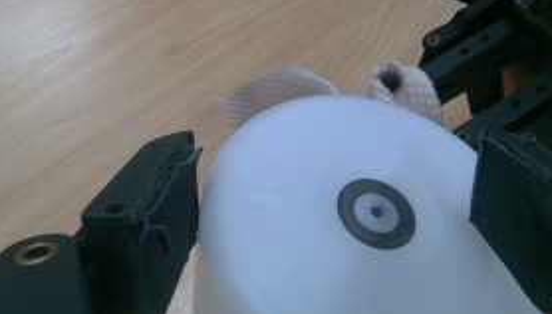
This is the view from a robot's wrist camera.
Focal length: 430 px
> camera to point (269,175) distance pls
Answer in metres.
Roughly 0.092 metres.
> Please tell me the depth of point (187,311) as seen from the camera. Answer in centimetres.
I'd say 19.9 centimetres.
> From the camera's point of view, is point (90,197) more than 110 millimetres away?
Yes
